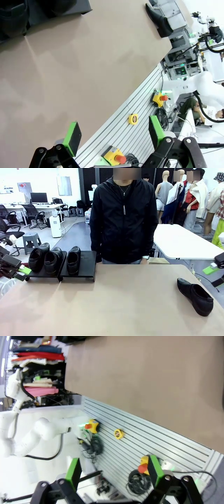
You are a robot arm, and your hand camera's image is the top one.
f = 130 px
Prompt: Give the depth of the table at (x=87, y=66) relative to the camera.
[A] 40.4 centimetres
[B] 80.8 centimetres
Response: A

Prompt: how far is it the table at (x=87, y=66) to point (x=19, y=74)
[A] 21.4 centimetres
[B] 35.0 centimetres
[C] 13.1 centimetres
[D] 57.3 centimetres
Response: A

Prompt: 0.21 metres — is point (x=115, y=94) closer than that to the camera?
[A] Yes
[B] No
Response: B

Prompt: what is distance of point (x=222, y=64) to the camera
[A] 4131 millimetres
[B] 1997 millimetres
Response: B

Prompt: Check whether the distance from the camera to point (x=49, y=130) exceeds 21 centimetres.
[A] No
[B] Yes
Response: B

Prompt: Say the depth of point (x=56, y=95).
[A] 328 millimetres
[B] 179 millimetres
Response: A

